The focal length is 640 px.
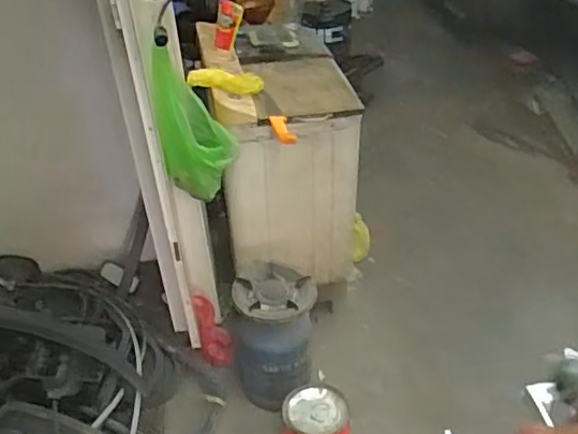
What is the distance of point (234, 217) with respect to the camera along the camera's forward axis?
179.4 centimetres

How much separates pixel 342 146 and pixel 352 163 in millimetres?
59

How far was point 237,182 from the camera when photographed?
1695 millimetres

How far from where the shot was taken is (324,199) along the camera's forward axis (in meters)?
1.703

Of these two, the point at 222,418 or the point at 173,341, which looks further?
the point at 173,341

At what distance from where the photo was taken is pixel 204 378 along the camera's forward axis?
1.806 metres

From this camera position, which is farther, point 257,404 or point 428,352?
point 428,352

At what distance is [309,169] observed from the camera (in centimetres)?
164.5

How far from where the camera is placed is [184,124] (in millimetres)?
1506

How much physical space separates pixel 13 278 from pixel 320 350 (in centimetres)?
105.8

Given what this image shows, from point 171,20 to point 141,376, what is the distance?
0.962 metres

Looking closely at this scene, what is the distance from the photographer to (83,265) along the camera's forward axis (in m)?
2.202

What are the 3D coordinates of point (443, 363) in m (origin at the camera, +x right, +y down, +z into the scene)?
(0.471, 0.447, 1.975)

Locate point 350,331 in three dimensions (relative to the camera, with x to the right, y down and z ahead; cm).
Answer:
(20.3, 38.1, 214.0)

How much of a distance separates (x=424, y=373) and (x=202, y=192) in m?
0.910

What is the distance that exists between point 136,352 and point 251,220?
51.5 centimetres

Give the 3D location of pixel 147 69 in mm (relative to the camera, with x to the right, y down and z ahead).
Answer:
(-307, -320, 1366)

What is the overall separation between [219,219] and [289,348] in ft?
2.492

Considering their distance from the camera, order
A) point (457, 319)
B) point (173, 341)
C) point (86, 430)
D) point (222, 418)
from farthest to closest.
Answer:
point (457, 319) → point (173, 341) → point (222, 418) → point (86, 430)

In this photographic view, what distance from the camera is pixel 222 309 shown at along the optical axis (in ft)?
6.682

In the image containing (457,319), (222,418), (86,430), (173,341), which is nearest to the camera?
(86,430)

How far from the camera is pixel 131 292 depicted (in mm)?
2178
